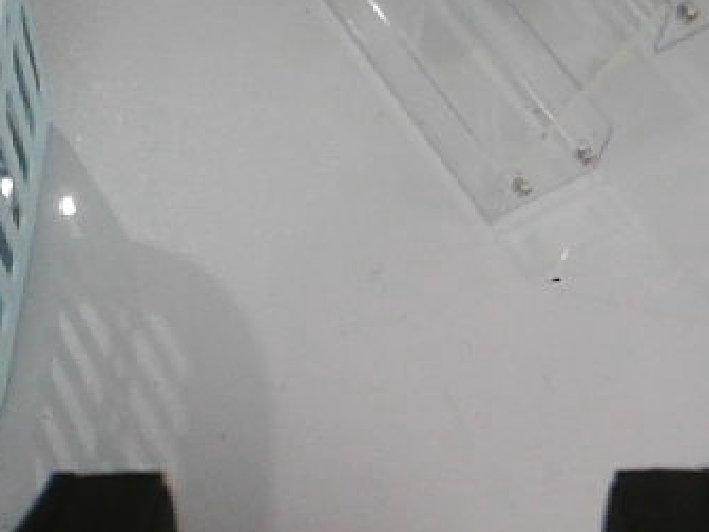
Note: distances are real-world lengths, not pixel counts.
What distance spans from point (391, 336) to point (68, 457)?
0.124 metres

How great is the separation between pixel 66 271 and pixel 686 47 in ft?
0.931

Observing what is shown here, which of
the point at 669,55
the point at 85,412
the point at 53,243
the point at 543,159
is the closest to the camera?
the point at 85,412

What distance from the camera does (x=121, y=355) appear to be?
0.385 meters

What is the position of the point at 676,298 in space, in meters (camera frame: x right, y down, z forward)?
(0.125, 0.013, 0.404)

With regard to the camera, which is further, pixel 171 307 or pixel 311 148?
pixel 311 148

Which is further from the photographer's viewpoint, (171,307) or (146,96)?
(146,96)

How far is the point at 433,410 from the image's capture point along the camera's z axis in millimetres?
379

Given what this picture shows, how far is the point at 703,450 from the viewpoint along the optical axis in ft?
1.233

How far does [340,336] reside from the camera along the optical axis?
0.391 metres

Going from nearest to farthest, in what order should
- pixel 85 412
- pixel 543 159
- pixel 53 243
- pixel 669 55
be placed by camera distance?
1. pixel 85 412
2. pixel 53 243
3. pixel 543 159
4. pixel 669 55

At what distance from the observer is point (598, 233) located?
1.366 feet

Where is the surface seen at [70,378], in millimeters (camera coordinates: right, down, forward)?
(-103, 41, 380)

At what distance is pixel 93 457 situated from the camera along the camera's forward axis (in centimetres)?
36.7

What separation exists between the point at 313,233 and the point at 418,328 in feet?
0.189

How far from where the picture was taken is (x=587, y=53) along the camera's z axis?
0.460 meters

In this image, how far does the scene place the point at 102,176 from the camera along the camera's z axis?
1.377 feet

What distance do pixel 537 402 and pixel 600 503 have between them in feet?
0.138

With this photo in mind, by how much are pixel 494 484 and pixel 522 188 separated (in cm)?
12.5

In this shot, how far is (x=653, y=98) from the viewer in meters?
0.449

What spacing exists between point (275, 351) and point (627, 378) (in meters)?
0.132

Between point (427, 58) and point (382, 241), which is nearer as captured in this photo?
point (382, 241)

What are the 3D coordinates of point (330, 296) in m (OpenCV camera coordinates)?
(-0.009, 0.012, 0.399)
